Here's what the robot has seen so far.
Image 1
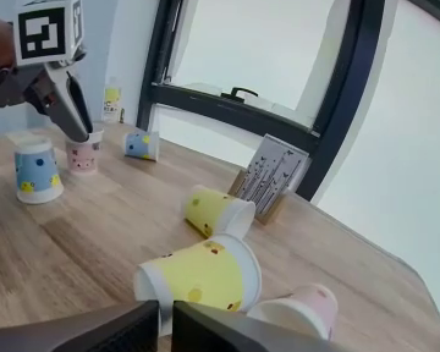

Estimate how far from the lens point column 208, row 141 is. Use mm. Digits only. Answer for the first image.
971
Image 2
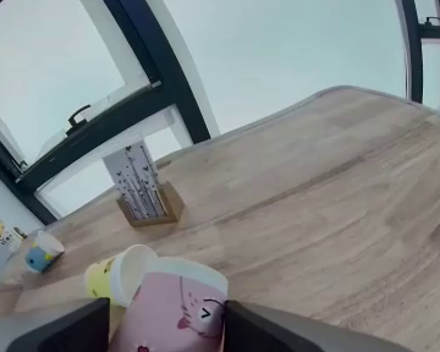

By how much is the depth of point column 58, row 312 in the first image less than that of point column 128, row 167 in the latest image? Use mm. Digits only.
178
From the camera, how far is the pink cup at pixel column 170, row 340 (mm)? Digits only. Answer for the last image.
59
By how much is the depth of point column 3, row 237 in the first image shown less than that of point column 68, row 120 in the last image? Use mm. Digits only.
533
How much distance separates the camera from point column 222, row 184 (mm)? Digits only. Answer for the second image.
328
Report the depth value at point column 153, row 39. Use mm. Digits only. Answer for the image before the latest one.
836
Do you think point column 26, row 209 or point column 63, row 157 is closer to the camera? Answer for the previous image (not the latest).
point column 26, row 209
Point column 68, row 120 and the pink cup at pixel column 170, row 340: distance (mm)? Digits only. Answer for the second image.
928
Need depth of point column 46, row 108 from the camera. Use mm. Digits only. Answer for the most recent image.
579
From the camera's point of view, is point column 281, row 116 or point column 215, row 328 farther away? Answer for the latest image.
point column 281, row 116
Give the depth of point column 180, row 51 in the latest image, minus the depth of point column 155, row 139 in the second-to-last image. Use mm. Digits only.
220
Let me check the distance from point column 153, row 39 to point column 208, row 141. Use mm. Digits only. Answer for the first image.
611
